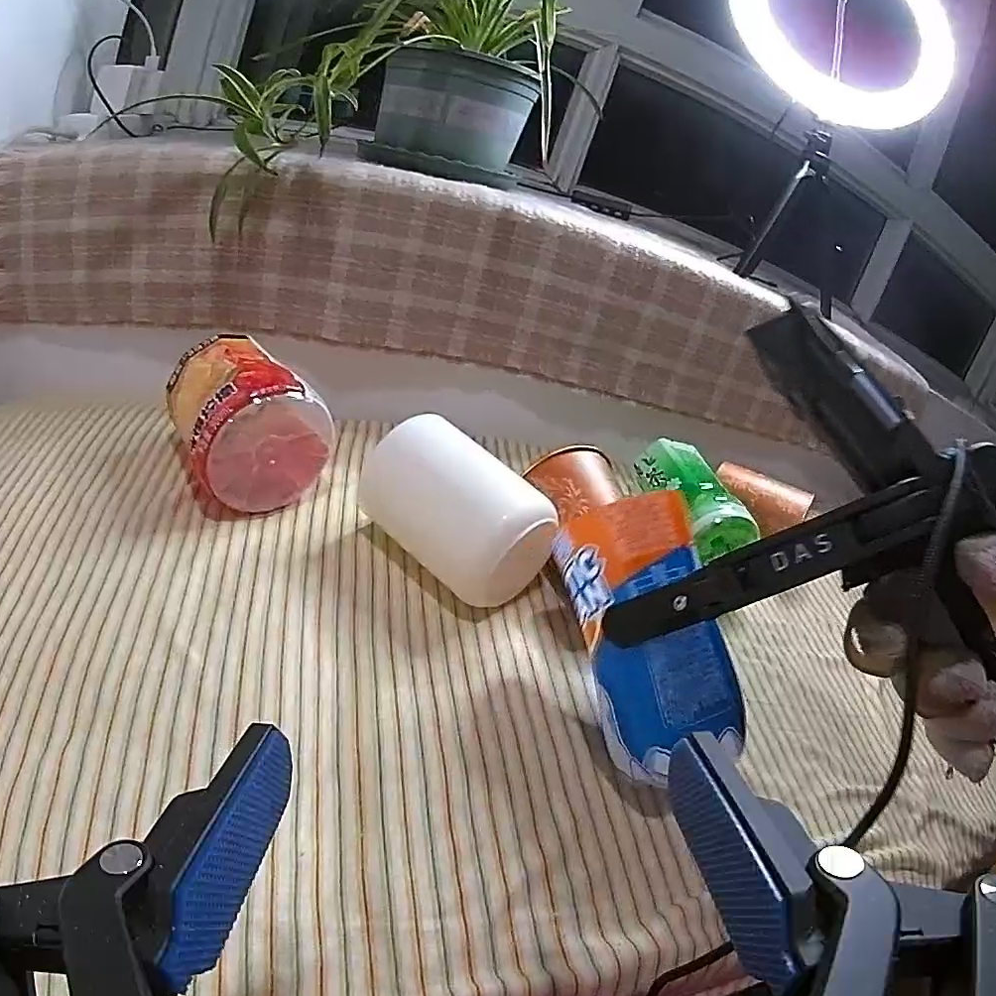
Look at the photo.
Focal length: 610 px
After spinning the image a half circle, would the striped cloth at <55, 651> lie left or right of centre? right
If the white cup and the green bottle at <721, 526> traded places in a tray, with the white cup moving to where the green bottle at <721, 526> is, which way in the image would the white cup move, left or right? right
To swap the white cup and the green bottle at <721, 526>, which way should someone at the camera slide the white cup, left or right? right
